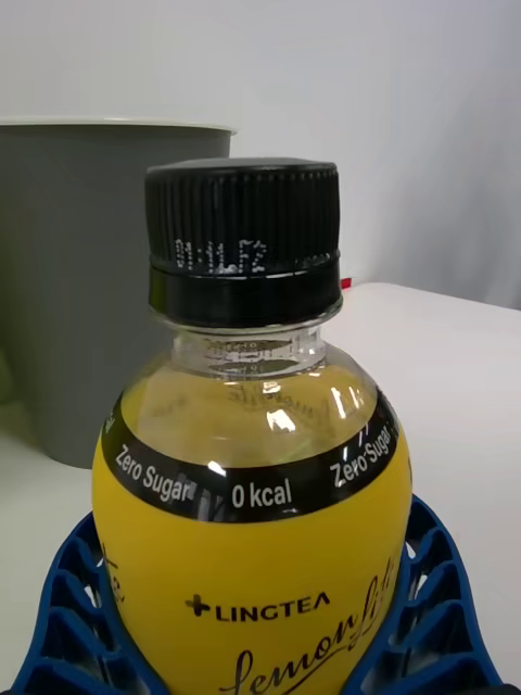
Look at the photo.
How far from the gray bin @ x=65, y=282 is the surface at x=51, y=251?
Answer: 2.0cm
If I drew a straight line from the surface at x=134, y=58 to the surface at x=347, y=321, how long would it be?
Answer: 38.1cm
Which is farther from the spot the photo was taken from, the surface at x=347, y=321 or the gray bin @ x=65, y=282?
Answer: the surface at x=347, y=321
What is the distance between the camera and the surface at x=465, y=39?
Answer: 69.9cm
In this picture, how far from the camera is the surface at x=51, y=251?
Answer: 24.4cm
what is distance of the surface at x=398, y=113 to the camera
Answer: 65.3cm
Which of the surface at x=117, y=174 and the surface at x=134, y=58 is at the front, depth-wise?
Answer: the surface at x=117, y=174
How far would I have to move to get from the surface at x=398, y=113 to the surface at x=488, y=523 in a straight line?
Answer: 62.1cm
